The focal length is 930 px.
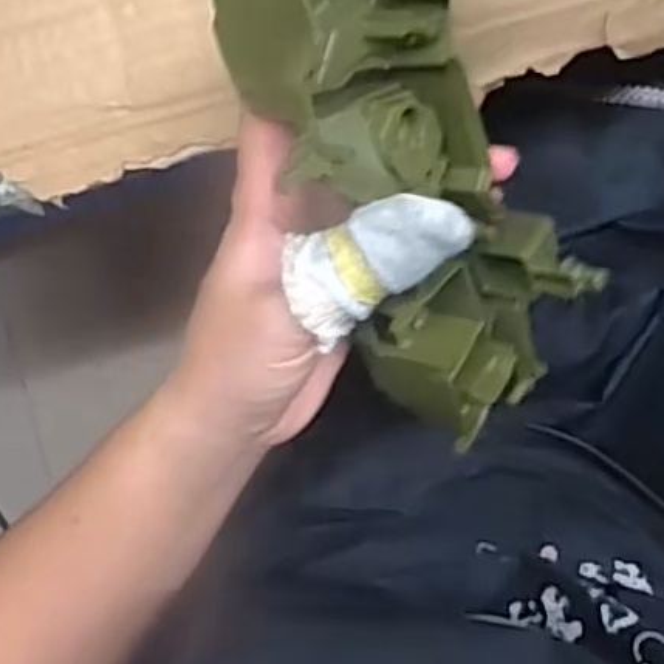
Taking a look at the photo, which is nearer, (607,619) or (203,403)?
(203,403)

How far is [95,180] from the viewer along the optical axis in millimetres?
348

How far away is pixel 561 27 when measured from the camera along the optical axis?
1.017 ft

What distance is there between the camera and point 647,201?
1.381 feet

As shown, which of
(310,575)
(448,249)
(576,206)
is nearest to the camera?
(448,249)

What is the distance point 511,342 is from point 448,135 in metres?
0.087

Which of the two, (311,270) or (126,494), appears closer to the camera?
(311,270)

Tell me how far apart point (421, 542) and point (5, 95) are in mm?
241

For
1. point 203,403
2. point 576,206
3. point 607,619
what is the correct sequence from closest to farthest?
point 203,403 → point 607,619 → point 576,206

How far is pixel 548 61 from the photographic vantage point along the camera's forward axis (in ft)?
1.015

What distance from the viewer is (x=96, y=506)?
0.317 meters

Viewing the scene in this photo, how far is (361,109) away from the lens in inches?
10.42

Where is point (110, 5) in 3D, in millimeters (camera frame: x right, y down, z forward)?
(-80, -119, 339)

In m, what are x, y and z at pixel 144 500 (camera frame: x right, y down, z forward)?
(-0.061, 0.055, 0.315)

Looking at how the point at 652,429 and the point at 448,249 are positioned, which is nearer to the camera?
the point at 448,249

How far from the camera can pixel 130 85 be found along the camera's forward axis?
0.341 m

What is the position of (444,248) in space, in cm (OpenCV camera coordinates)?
(3.0, -2.2, 24.0)

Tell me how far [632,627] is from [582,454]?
122mm

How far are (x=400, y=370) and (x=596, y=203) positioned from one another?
0.173 meters

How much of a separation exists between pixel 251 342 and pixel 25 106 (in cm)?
14.7

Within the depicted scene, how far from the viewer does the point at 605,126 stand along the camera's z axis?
433 millimetres

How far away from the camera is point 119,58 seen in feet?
1.116

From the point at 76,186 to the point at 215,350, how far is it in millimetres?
109
